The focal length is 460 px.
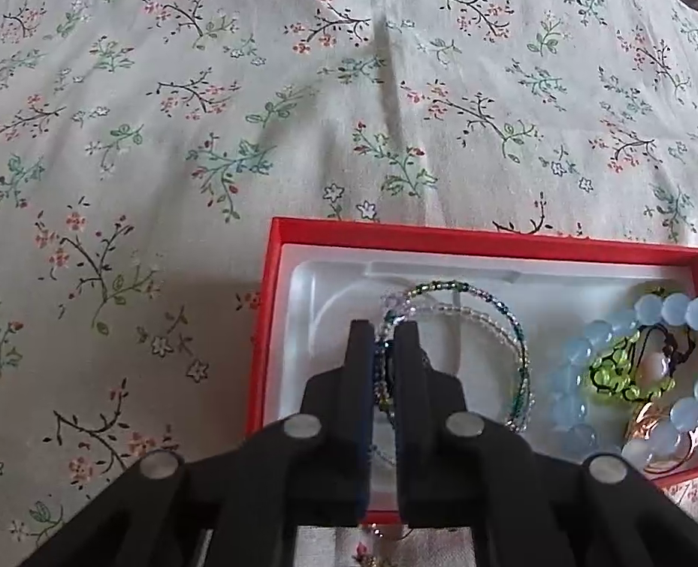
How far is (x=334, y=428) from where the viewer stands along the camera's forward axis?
0.278ft

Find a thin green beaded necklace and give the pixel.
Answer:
(479, 295)

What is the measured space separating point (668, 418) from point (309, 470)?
0.414ft

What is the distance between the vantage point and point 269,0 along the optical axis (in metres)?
0.28

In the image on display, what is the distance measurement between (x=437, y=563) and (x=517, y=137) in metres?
0.22

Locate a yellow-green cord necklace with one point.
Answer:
(615, 383)

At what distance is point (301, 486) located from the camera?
7.5 centimetres

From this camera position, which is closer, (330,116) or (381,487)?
(381,487)

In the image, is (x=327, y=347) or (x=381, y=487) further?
(x=327, y=347)

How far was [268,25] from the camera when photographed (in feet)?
0.91

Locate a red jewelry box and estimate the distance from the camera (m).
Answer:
(483, 240), 0.152 m

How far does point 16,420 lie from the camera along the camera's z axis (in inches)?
6.19

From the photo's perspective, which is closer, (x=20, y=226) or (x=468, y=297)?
(x=468, y=297)

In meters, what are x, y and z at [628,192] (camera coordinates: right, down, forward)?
(0.161, -0.049, 0.228)

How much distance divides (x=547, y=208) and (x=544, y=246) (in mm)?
76

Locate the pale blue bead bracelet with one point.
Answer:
(682,318)

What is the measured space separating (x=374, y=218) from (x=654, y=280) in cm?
12.7

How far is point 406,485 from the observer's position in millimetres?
73

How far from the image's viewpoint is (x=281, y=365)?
145 millimetres

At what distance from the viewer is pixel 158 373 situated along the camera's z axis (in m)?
0.18

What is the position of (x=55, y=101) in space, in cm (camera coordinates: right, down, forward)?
(-18.8, -10.6, 23.1)
